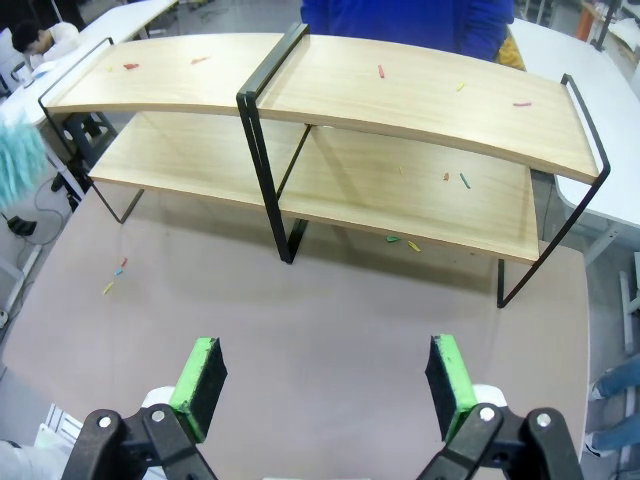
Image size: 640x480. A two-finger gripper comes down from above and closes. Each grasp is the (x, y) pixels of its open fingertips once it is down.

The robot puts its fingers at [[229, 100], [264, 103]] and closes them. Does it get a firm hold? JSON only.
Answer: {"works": false, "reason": "off_balance"}

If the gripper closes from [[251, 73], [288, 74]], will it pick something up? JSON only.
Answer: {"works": true}

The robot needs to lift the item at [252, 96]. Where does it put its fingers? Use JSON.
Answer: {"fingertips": [[254, 63], [300, 65]]}

